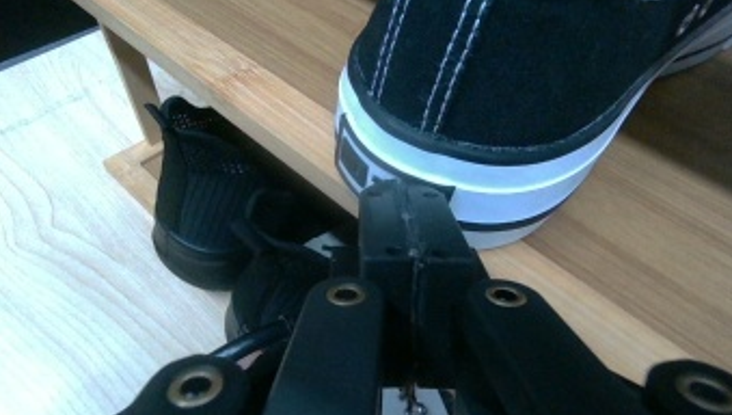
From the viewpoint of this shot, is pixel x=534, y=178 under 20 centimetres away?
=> Yes.
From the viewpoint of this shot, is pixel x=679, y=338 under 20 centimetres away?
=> Yes.
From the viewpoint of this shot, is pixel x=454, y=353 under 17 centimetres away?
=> Yes.
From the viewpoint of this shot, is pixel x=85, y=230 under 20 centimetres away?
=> No.
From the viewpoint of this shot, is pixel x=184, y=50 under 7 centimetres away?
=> No.
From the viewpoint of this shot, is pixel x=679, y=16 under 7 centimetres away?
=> No.
